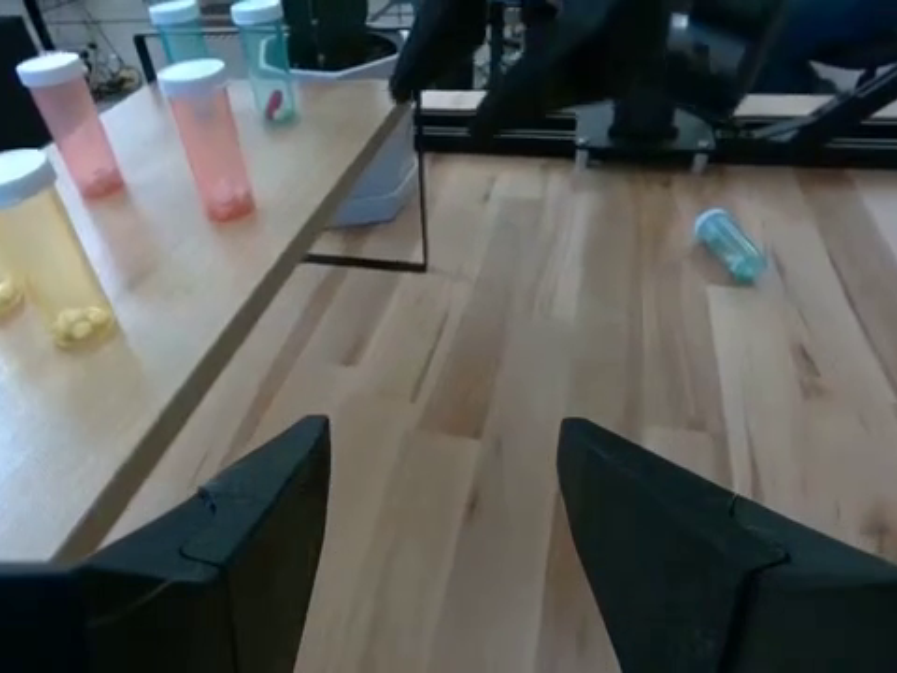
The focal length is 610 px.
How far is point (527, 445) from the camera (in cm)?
33.9
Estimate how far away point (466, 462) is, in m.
0.333
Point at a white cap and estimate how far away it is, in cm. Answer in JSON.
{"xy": [4, 178], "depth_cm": 17.0}
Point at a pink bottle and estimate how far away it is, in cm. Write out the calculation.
Pixel: (53, 71)
Opposite edges: (52, 134), (97, 112)
Span in pixels = sqrt((97 - 52)^2 + (134 - 112)^2) = 50 px
Physical span: about 2.3 cm
Depth = focal length * physical span / span in pixels = 610 * 2.3 / 50 = 28.1 cm
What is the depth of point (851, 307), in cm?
39.9
